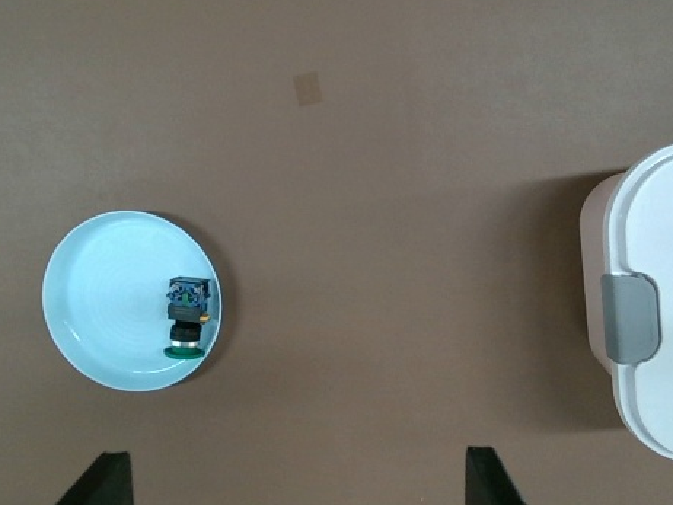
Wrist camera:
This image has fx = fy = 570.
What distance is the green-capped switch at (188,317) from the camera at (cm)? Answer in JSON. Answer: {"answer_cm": 54.7}
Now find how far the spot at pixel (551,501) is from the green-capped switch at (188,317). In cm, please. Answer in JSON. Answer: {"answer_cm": 41.2}
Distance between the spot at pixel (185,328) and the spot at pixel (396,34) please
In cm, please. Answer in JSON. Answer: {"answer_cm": 34.6}
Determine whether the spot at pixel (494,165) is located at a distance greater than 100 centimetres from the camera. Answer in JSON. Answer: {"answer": false}
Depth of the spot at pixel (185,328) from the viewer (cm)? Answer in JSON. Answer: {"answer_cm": 55.1}
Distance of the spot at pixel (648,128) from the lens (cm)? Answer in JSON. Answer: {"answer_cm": 52.1}
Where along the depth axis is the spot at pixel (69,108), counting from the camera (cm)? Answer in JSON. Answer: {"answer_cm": 56.1}
